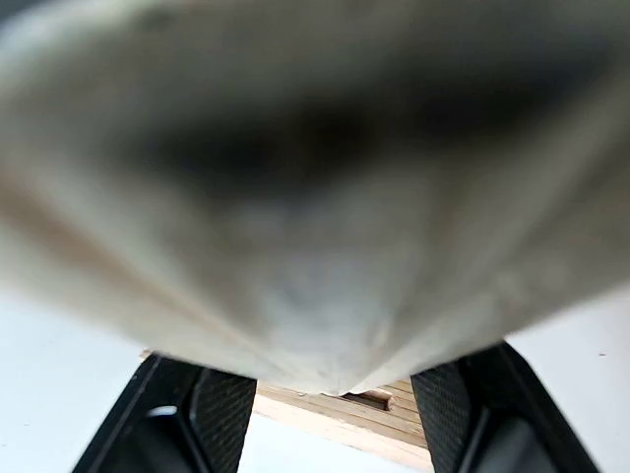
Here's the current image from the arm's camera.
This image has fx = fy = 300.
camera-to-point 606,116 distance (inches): 3.1
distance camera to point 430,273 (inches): 2.8
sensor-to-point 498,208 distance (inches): 3.1
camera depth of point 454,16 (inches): 2.8
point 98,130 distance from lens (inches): 3.4
